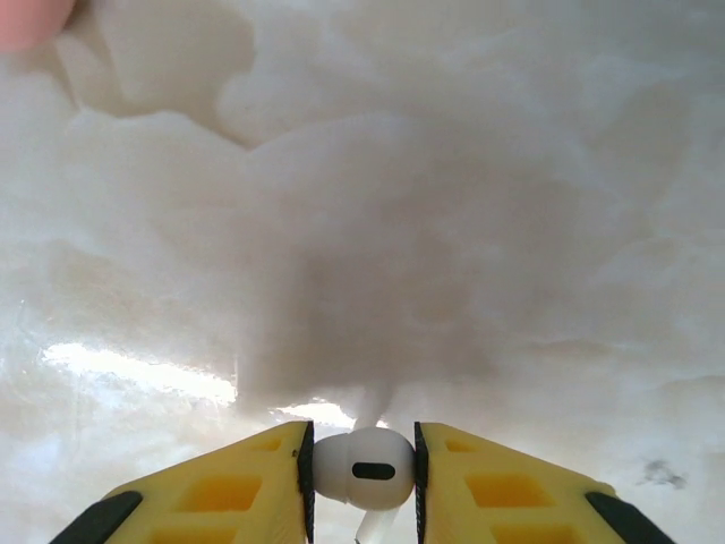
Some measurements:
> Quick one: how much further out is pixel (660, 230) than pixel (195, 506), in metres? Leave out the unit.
0.038
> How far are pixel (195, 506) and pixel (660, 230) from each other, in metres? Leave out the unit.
0.113
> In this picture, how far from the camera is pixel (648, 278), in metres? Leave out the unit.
0.108
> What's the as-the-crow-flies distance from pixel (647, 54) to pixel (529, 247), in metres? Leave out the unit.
0.048
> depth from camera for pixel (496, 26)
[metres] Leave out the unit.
0.091
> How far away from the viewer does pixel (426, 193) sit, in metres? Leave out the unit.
0.098
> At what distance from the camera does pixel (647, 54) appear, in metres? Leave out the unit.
0.095
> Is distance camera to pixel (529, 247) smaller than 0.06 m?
no
